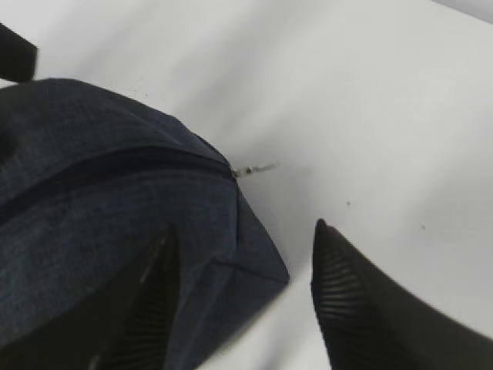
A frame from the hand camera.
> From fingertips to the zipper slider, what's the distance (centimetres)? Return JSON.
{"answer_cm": 20.3}
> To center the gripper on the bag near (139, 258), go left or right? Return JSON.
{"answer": "left"}
